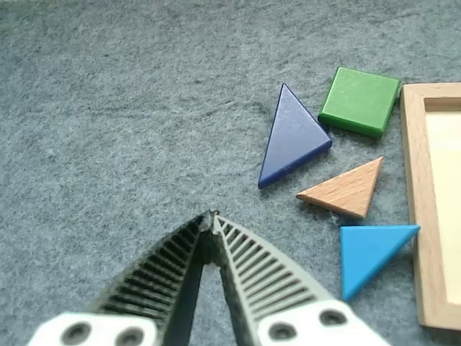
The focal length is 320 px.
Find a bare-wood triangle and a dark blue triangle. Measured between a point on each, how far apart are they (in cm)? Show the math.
Bare-wood triangle: at (349, 190), depth ≈ 16.0 cm
Dark blue triangle: at (292, 141), depth ≈ 17.5 cm
Gap in the image plane ≈ 3.6 cm
Depth gap = 17.5 − 16.0 = 1.5 cm
Distance = √(gap in the image plane² + depth gap²) = √(3.6² + 1.5²) = 3.9 cm
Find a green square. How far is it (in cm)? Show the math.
Position in the image: (358, 99)
Edges: (328, 92), (392, 110)
Span in pixels = √((392 − 328)² + (110 − 92)²) = 66 px
Real span ≈ 3.4 cm
Distance from the camera = focal length × real span / span in pixels = 320 × 3.4 / 66 = 16.5 cm
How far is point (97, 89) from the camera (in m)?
0.229
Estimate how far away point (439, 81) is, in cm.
18.1
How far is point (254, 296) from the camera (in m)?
0.087
